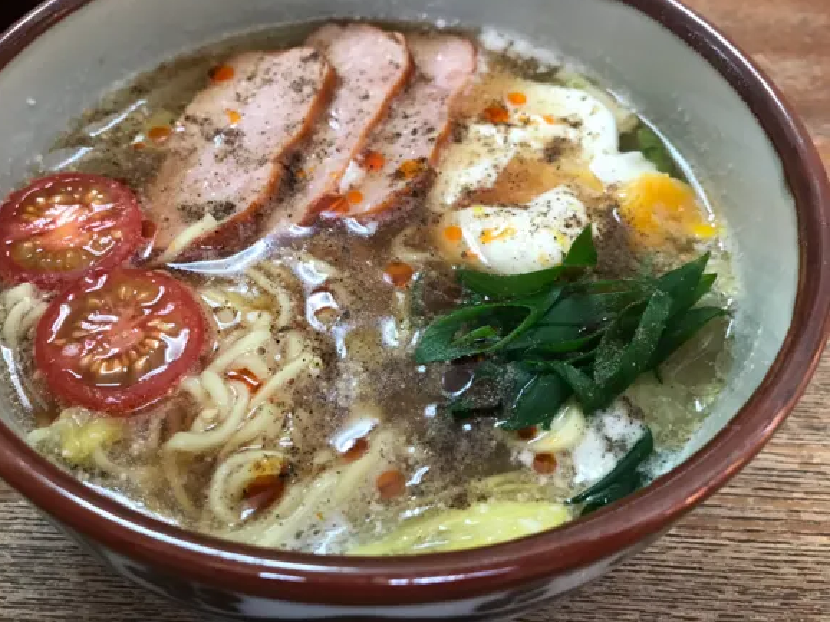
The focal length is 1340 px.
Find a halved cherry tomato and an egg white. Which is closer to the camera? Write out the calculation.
Halved cherry tomato: pixel (119, 339), depth ≈ 27.1 cm
Egg white: pixel (534, 140), depth ≈ 31.9 cm
Comparison: 27.1 < 31.9
Closer to the camera: halved cherry tomato
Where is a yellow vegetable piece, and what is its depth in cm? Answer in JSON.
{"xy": [470, 527], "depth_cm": 25.3}
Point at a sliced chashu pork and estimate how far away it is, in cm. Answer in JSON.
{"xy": [237, 144], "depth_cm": 31.7}
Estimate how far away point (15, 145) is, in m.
0.304
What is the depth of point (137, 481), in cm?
26.3
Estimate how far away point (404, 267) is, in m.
0.296
